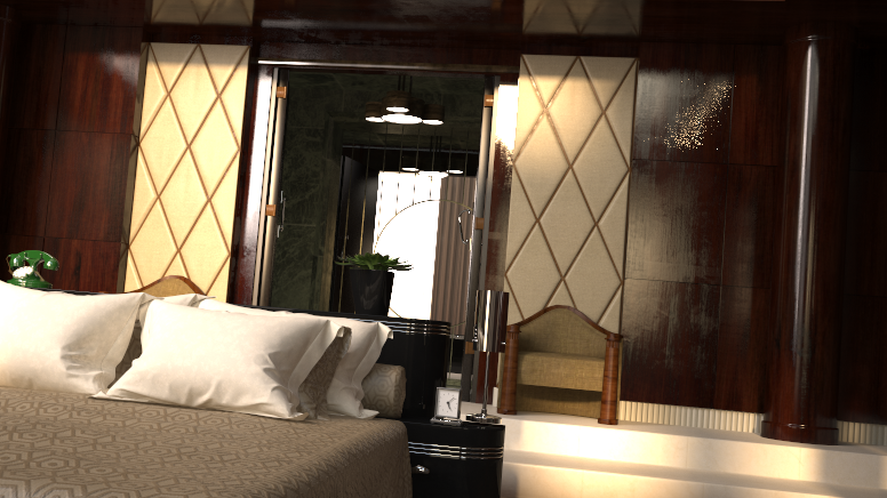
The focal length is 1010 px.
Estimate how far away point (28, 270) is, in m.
3.46
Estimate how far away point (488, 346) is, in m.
2.95
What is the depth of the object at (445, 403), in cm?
288.9
